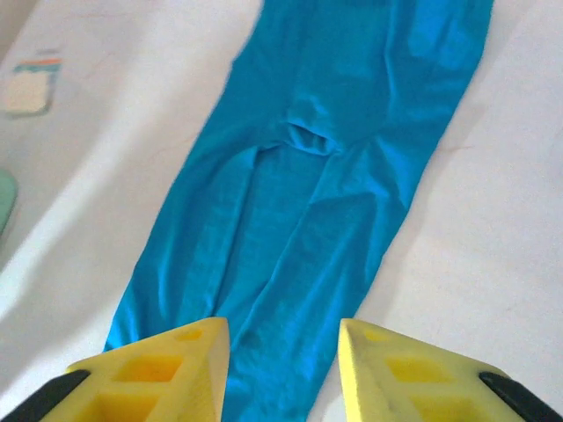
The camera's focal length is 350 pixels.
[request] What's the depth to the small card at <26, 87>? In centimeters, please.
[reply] 51.6
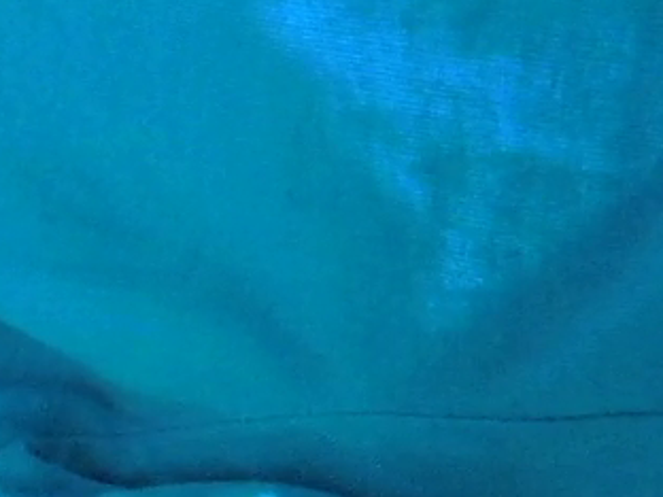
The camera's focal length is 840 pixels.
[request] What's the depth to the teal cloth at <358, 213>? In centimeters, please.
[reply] 11.2
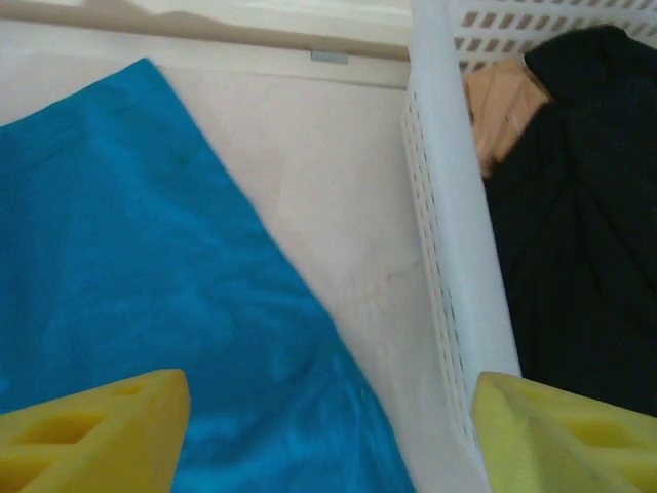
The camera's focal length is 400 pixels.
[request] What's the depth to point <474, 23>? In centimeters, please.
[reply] 18.7
